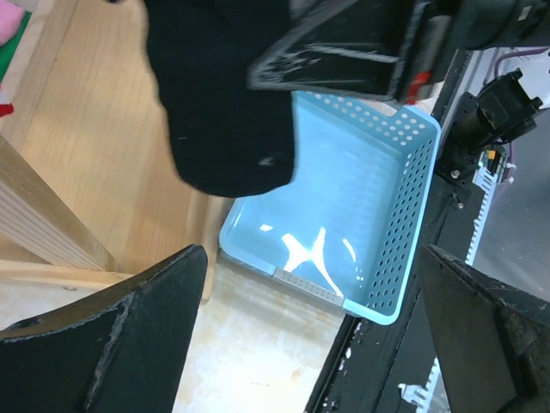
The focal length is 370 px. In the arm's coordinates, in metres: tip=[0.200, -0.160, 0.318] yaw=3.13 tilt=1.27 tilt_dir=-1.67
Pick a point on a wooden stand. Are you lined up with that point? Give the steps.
Wooden stand: at (72, 155)
Spot straight below the gripper: (230, 321)
Offset right in the picture ≈ -0.193 m
Offset up in the picture ≈ 0.171 m
Picture right, in the arm's axes = (cos(yaw), sin(yaw)) = (cos(3.13), sin(3.13)) = (-1.000, 0.012)
Picture up, in the arm's axes = (-sin(yaw), cos(yaw)) = (-0.012, -1.000)
Move = offset right × picture right + offset up × picture up = -0.193 × (-1.000, 0.012) + 0.171 × (-0.012, -1.000) = (0.191, -0.173) m
Target = tip + move = (0.200, -0.160) + (0.191, -0.173) = (0.391, -0.333) m
Length of the move = √(0.191² + (-0.173)²) = 0.258 m
Lined up (within 0.02 m)? 0.258 ≥ 0.02, so no
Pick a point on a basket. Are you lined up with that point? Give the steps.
Basket: at (323, 232)
Spot straight below the gripper: (230, 321)
Offset right in the picture ≈ 0.113 m
Offset up in the picture ≈ 0.117 m
Picture right, in the arm's axes = (cos(yaw), sin(yaw)) = (cos(3.13), sin(3.13)) = (-1.000, 0.012)
Picture up, in the arm's axes = (-sin(yaw), cos(yaw)) = (-0.012, -1.000)
Move = offset right × picture right + offset up × picture up = 0.113 × (-1.000, 0.012) + 0.117 × (-0.012, -1.000) = (-0.114, -0.116) m
Target = tip + move = (0.200, -0.160) + (-0.114, -0.116) = (0.086, -0.276) m
Length of the move = √((-0.114)² + (-0.116)²) = 0.163 m
Lined up (within 0.02 m)? 0.163 ≥ 0.02, so no
